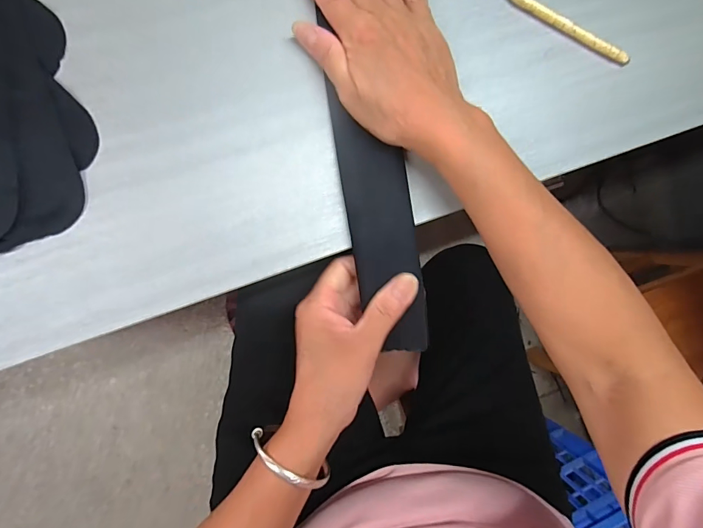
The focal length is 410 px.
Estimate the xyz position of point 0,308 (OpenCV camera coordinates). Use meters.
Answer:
(-0.235, 0.029, 0.291)

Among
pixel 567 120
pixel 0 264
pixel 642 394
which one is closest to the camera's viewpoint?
pixel 642 394

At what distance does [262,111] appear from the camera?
31.3cm

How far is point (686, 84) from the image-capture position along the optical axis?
1.142 feet

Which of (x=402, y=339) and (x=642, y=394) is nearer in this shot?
(x=642, y=394)

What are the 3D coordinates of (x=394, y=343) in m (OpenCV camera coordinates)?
(0.035, 0.062, 0.317)

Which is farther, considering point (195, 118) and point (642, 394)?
point (195, 118)

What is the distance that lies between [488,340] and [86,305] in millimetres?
422

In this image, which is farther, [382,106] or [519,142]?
[519,142]

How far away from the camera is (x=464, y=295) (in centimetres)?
52.0

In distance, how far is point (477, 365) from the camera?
509 millimetres

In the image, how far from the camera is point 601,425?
0.888ft

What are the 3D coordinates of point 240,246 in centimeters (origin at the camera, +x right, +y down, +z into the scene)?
(-8.1, -1.3, 31.0)

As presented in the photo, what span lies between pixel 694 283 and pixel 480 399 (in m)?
0.491

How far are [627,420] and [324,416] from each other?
0.194 meters

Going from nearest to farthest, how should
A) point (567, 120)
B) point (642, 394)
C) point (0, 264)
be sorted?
1. point (642, 394)
2. point (0, 264)
3. point (567, 120)

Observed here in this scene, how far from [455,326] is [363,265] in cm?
25.8

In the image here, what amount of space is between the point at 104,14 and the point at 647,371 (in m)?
0.437

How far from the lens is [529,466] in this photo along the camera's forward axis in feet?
1.542

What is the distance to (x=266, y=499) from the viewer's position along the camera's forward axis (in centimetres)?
29.6

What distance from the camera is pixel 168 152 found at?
0.307 meters

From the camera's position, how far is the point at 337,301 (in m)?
0.309

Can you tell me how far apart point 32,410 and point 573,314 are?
1152 millimetres
